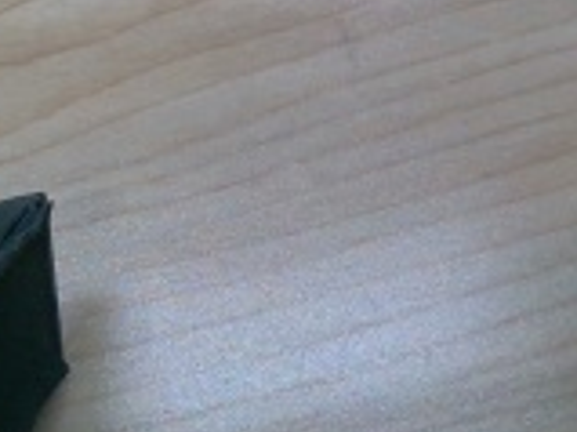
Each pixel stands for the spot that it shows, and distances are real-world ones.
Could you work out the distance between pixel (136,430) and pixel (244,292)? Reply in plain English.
Between pixel (136,430) and pixel (244,292), the distance is 0.9 inches.
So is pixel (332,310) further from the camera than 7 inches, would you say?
No
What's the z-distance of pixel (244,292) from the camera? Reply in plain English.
The distance from the camera to pixel (244,292) is 4.2 inches.
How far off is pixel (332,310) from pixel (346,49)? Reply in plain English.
The 3D distance between pixel (346,49) and pixel (332,310) comes to 1.7 inches.
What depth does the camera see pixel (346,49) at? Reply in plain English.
From where the picture was taken, pixel (346,49) is about 4.9 inches away.
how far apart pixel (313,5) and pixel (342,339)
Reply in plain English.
The actual distance between pixel (313,5) and pixel (342,339) is close to 2.2 inches.
